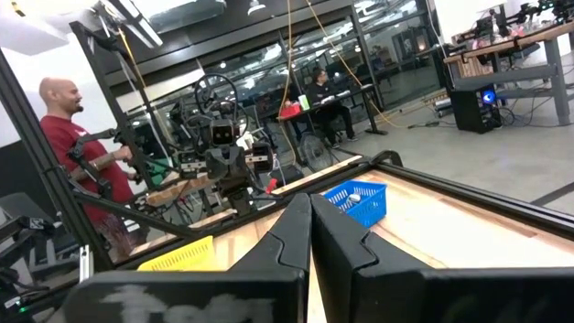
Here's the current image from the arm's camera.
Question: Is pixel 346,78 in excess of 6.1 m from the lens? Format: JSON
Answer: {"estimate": false}

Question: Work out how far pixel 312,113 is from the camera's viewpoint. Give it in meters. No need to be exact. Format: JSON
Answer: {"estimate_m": 4.5}

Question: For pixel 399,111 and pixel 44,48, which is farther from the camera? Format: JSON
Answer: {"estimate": "pixel 399,111"}

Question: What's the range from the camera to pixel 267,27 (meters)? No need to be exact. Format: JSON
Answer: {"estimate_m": 4.2}

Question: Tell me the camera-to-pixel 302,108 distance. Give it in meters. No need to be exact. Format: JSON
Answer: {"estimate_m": 4.3}

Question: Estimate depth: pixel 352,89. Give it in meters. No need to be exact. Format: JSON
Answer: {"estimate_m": 4.5}

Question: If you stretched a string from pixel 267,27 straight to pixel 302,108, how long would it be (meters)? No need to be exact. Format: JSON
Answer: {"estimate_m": 1.2}

